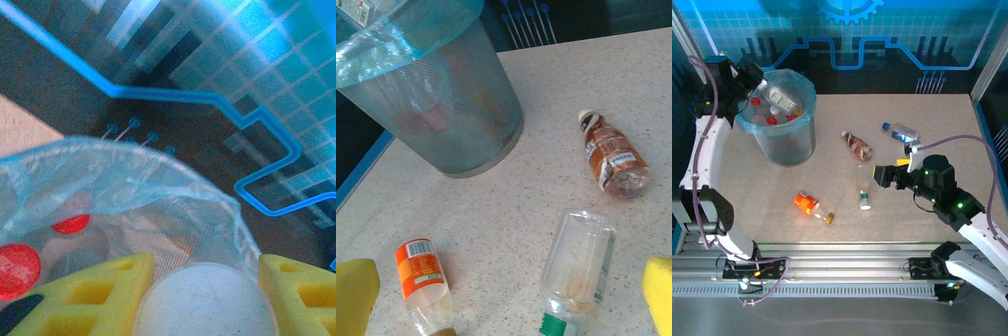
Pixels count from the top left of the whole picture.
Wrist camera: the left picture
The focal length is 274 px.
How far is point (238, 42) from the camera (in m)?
0.31
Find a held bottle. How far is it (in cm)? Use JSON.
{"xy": [204, 304], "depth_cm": 6.8}
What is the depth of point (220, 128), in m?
0.41
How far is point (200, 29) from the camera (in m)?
0.31
